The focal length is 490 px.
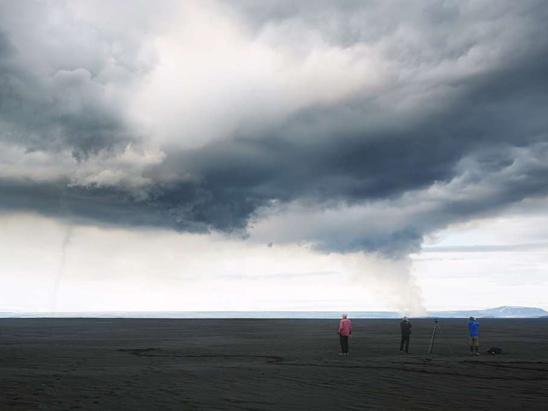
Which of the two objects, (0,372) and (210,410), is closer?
(210,410)

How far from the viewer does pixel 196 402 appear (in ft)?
45.4

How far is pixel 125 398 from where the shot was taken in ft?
47.5

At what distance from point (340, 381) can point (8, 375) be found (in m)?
13.3

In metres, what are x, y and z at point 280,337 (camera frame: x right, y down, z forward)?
(0.74, 14.95, 55.22)

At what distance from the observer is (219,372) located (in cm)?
2137

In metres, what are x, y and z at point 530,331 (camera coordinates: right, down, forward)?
(40.33, 19.81, 77.77)

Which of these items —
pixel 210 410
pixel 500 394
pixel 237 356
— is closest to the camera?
pixel 210 410

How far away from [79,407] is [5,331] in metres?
63.2

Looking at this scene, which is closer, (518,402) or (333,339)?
(518,402)

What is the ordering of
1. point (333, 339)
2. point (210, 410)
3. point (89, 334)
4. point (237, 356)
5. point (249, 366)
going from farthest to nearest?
point (89, 334)
point (333, 339)
point (237, 356)
point (249, 366)
point (210, 410)

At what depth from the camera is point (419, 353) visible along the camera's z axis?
3234 centimetres

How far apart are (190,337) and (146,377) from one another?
36.5 meters

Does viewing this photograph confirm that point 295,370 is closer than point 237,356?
Yes

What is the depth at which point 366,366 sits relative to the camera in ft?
77.8

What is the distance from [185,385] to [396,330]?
65360 millimetres

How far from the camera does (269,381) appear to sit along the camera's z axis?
18.7 meters

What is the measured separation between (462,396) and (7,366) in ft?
66.6

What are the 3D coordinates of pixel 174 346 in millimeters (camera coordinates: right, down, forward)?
(-7958, 11328, 38752)

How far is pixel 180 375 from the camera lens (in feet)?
67.0

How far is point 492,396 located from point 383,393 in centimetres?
335

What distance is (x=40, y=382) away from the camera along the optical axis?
57.4ft

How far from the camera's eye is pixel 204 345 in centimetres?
4059
